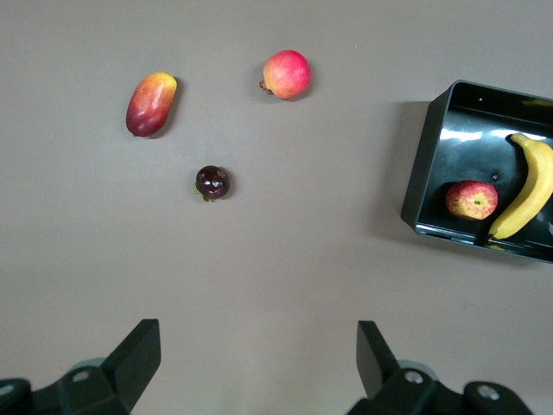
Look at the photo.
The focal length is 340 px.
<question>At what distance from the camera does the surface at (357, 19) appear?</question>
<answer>586 millimeters</answer>
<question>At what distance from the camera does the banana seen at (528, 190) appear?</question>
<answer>584 millimeters</answer>
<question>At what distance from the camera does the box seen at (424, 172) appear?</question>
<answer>537 millimeters</answer>
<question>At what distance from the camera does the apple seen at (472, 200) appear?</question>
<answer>552 millimeters</answer>
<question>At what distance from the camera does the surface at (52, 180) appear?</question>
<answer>644 millimeters</answer>
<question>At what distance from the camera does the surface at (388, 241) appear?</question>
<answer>633 millimeters</answer>
